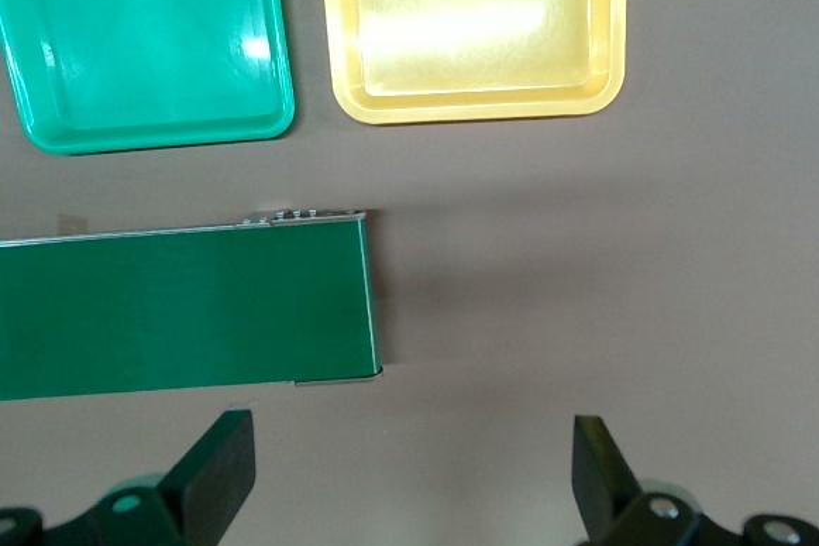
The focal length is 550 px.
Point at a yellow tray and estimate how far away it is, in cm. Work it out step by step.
Location: (471, 2)
Edges: (326, 6), (625, 6)
Size in the image = 625 - 326 = 299 px
Real size ≈ 26.5 cm
Distance = focal length · real size / size in the image = 550 · 26.5 / 299 = 48.7 cm
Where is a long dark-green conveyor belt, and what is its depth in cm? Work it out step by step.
Location: (185, 312)
Edges: (181, 229), (191, 387)
Size in the image = √((191 - 181)² + (387 - 229)²) = 158 px
Real size ≈ 15.1 cm
Distance = focal length · real size / size in the image = 550 · 15.1 / 158 = 52.6 cm
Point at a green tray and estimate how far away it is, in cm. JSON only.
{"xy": [143, 16], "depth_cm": 50.2}
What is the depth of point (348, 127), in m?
0.528
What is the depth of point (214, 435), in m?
0.132
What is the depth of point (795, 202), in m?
0.552
